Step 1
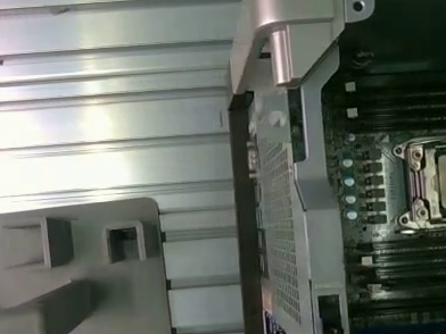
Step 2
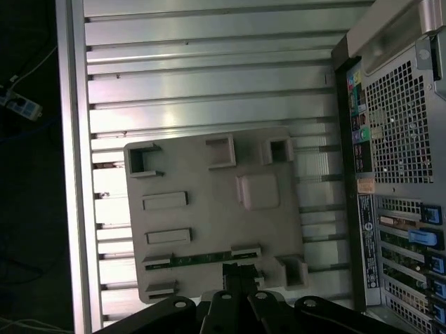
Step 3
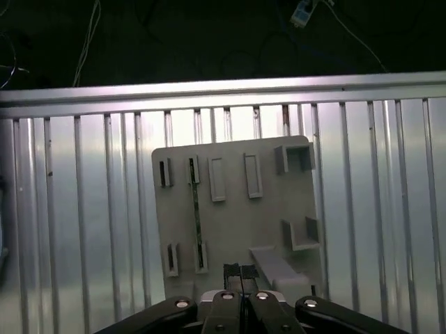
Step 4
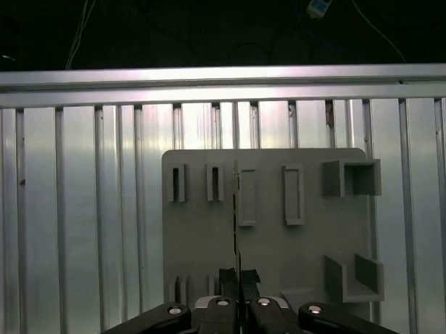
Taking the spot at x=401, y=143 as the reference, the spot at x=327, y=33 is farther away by 34 in.
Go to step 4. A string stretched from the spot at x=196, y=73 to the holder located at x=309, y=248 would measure 8 in.
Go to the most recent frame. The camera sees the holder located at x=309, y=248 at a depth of 11 in.
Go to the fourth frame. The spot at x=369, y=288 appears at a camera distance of 10 in.
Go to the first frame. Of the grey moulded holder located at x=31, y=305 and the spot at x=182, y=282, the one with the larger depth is the spot at x=182, y=282.
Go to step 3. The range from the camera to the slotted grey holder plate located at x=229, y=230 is 14 in.
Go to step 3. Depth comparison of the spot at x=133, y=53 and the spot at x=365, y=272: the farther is the spot at x=133, y=53.
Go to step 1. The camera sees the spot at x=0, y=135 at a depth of 15 in.
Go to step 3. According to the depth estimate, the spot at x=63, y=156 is 14 in from the camera.
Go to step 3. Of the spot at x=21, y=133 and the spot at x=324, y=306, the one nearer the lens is the spot at x=324, y=306.
